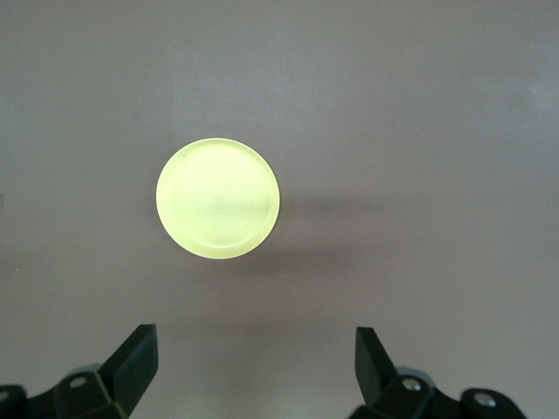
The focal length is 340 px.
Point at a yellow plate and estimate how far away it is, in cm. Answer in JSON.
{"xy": [218, 191], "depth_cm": 52.6}
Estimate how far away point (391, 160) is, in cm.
52.9
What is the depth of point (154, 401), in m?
0.58
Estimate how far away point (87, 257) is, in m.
0.54
